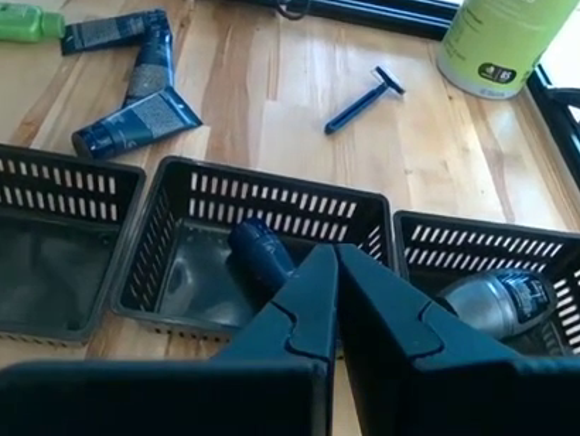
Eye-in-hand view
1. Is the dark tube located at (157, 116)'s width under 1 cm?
no
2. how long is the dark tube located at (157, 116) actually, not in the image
9.8 cm
